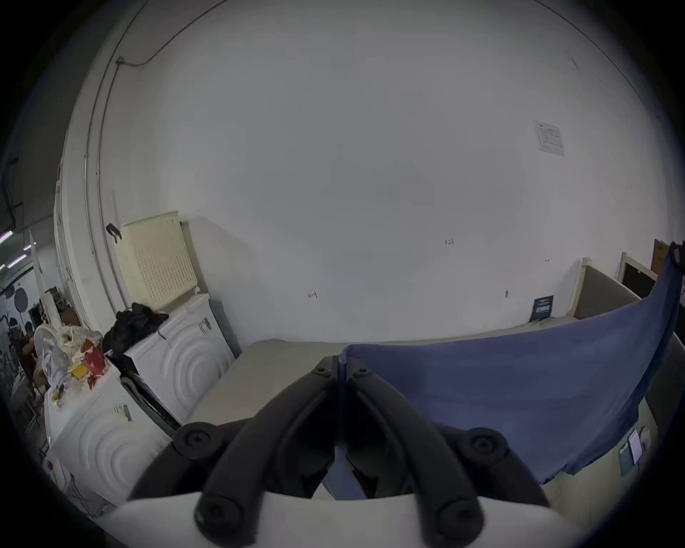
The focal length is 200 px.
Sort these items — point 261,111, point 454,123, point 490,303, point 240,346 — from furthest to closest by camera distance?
1. point 240,346
2. point 490,303
3. point 261,111
4. point 454,123

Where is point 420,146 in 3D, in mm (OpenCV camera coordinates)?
(310, -511, 665)

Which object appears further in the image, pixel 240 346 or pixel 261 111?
pixel 240 346

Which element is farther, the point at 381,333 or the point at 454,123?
the point at 381,333

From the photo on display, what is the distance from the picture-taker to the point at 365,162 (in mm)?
727

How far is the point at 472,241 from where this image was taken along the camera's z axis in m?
0.760

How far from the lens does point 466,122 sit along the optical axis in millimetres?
580

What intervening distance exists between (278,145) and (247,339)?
1.134 meters

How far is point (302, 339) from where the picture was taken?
109.0 cm

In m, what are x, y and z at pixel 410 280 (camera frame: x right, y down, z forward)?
(0.303, 0.026, 0.870)

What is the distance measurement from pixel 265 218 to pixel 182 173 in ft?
2.208

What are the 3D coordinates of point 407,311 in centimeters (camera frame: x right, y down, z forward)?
(30.7, 17.6, 92.6)

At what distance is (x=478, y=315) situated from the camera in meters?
0.870

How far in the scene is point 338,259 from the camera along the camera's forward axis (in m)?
0.893

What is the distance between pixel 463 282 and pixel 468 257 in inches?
4.79

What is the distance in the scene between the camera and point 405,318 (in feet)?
3.078

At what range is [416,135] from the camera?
0.650 m

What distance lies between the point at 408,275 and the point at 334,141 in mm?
652

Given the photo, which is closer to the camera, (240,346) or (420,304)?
(420,304)

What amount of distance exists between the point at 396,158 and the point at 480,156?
37.3cm

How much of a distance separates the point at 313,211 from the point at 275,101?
0.567m

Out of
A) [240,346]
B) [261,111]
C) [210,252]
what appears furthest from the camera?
[240,346]

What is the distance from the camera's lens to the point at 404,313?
93.2 centimetres
